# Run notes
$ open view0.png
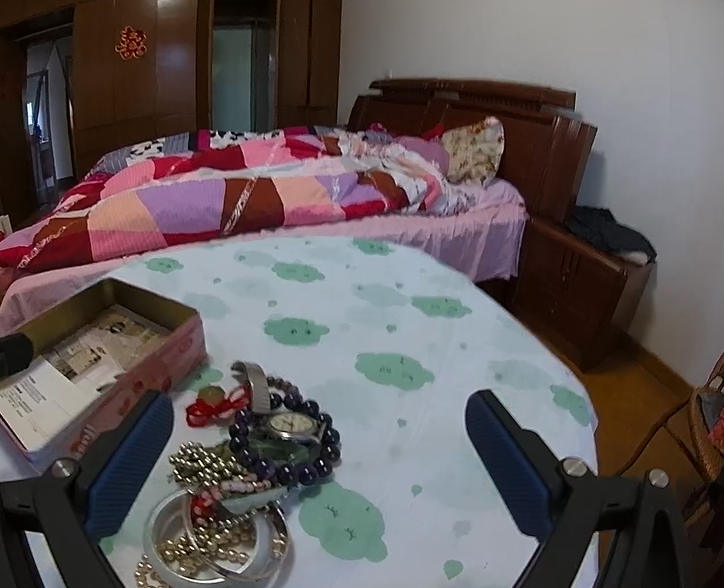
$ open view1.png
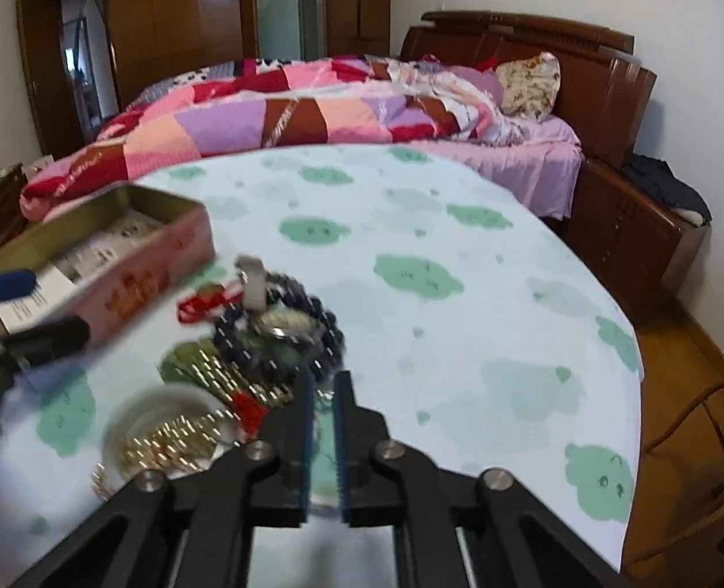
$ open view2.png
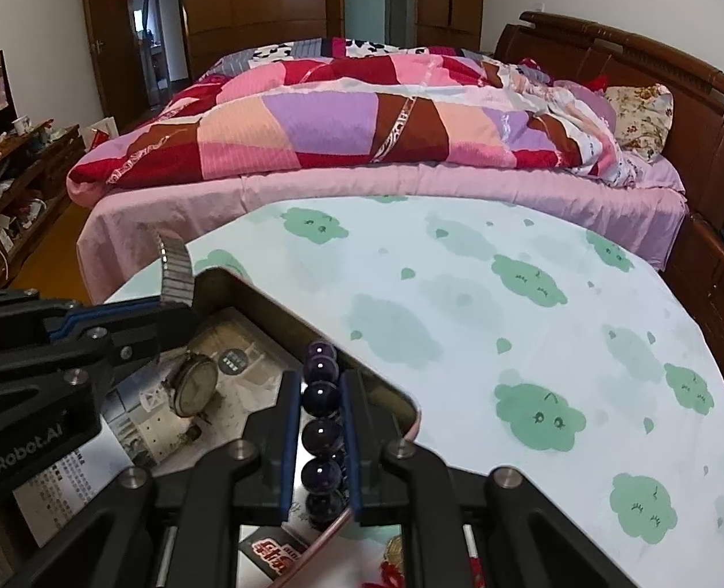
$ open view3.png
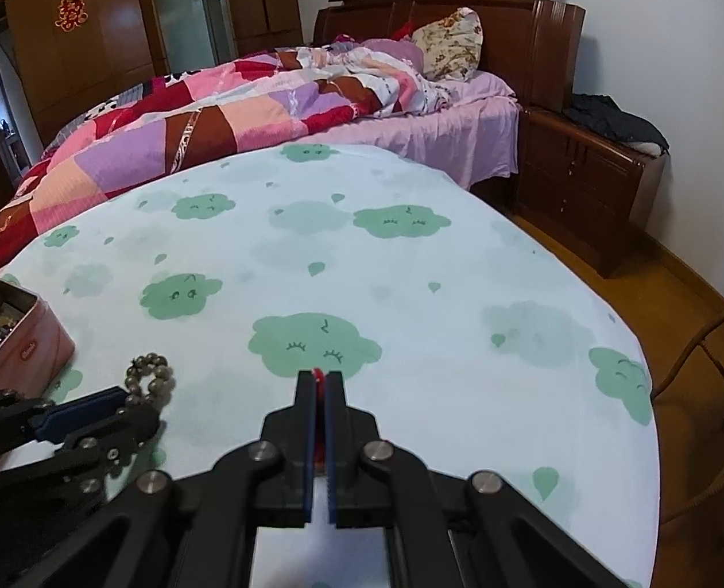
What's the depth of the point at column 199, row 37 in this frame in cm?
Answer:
I'd estimate 272.4 centimetres.
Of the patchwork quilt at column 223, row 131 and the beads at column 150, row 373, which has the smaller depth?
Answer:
The beads, I think.
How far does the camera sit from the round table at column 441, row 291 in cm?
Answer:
I'd say 20.2 centimetres.
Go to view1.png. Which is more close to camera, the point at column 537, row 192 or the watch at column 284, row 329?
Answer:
Closer: the watch at column 284, row 329
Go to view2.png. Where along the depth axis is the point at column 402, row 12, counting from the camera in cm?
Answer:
The point at column 402, row 12 sits about 246.9 centimetres away.
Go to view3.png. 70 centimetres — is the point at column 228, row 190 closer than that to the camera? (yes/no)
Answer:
Yes.
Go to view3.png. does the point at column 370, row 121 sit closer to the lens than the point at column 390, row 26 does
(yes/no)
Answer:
Yes.
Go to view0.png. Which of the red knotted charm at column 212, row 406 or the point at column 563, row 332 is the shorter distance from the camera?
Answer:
Pretty sure it's the red knotted charm at column 212, row 406.
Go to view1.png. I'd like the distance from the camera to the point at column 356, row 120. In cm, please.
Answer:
About 95.3 centimetres.
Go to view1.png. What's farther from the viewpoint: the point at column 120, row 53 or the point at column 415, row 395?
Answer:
The point at column 120, row 53 is the more distant one.
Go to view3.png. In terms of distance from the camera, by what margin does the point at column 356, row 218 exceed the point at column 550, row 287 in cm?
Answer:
By about 6.8 centimetres.
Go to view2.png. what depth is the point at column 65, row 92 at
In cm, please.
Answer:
160.7 centimetres, roughly.
